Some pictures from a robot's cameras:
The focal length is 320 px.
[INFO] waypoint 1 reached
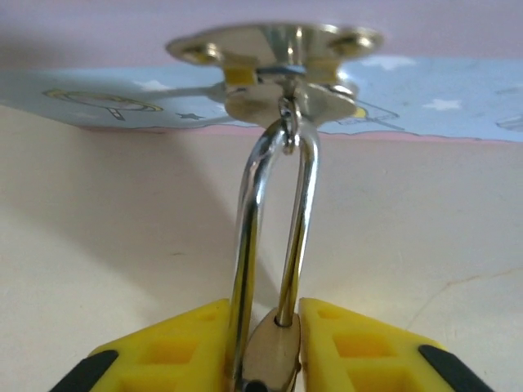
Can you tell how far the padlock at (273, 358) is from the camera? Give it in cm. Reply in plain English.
The distance between the lens and the padlock at (273, 358) is 7.4cm.
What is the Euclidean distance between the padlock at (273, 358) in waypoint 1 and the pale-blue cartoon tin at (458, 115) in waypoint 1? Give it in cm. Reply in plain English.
From the padlock at (273, 358) in waypoint 1 to the pale-blue cartoon tin at (458, 115) in waypoint 1 it is 6.8cm.
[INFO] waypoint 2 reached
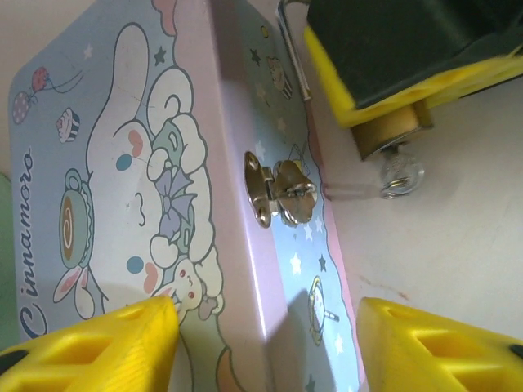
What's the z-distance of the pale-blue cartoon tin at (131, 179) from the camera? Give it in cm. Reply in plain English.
From where the picture was taken, the pale-blue cartoon tin at (131, 179) is about 10.2cm away.
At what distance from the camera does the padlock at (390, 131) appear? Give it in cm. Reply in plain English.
The padlock at (390, 131) appears at a camera distance of 10.4cm.
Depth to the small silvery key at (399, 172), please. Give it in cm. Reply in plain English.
Measured from the camera, the small silvery key at (399, 172) is 13.0cm away.
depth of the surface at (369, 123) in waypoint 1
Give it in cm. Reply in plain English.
The camera is separated from the surface at (369, 123) in waypoint 1 by 7.8cm.
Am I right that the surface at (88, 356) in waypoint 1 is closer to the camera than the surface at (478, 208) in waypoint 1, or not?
Yes.
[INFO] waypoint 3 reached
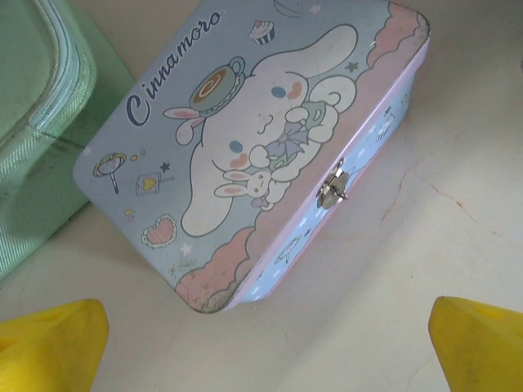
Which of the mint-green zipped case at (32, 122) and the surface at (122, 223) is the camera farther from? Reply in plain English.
Between the mint-green zipped case at (32, 122) and the surface at (122, 223), the more distant from the lens is the mint-green zipped case at (32, 122).
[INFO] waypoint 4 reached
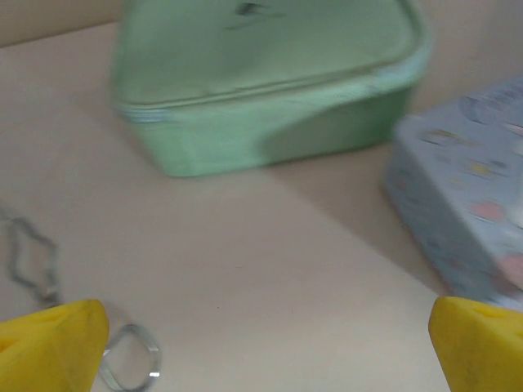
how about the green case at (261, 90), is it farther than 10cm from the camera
Yes.
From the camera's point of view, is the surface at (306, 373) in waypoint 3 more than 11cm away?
Yes.
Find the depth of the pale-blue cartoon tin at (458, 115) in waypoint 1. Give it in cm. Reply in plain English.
The pale-blue cartoon tin at (458, 115) in waypoint 1 lies at roughly 6.7cm from the camera.
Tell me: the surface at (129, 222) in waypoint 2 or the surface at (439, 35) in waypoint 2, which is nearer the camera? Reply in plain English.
Of the surface at (129, 222) in waypoint 2 and the surface at (439, 35) in waypoint 2, the one in front from the camera's view is the surface at (439, 35) in waypoint 2.
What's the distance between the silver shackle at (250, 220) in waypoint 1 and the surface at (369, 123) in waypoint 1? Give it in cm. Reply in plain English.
The actual distance between the silver shackle at (250, 220) in waypoint 1 and the surface at (369, 123) in waypoint 1 is close to 3.8cm.
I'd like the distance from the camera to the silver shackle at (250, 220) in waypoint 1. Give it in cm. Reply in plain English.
The silver shackle at (250, 220) in waypoint 1 appears at a camera distance of 6.8cm.
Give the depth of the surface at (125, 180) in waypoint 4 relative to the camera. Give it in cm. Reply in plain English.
The depth at the surface at (125, 180) in waypoint 4 is 32.1cm.
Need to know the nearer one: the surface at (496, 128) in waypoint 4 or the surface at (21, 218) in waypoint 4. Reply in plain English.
Between the surface at (496, 128) in waypoint 4 and the surface at (21, 218) in waypoint 4, the one closer to the camera is the surface at (496, 128) in waypoint 4.
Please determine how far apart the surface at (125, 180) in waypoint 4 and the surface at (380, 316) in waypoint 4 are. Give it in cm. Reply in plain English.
Measured in 3D, the distance from the surface at (125, 180) in waypoint 4 to the surface at (380, 316) in waypoint 4 is 26.0cm.
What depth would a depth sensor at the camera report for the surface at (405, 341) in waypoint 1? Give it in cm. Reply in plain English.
Along the camera's viewing axis, the surface at (405, 341) in waypoint 1 is 6.6cm out.
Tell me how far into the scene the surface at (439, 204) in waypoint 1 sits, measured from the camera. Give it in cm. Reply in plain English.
The surface at (439, 204) in waypoint 1 lies at roughly 9.1cm from the camera.
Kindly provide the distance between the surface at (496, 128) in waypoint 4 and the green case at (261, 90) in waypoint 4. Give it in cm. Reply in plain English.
The distance separating the surface at (496, 128) in waypoint 4 and the green case at (261, 90) in waypoint 4 is roughly 15.9cm.
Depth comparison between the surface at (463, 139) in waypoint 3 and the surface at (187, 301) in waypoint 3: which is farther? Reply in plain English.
As for the surface at (463, 139) in waypoint 3 and the surface at (187, 301) in waypoint 3, the farther away is the surface at (463, 139) in waypoint 3.
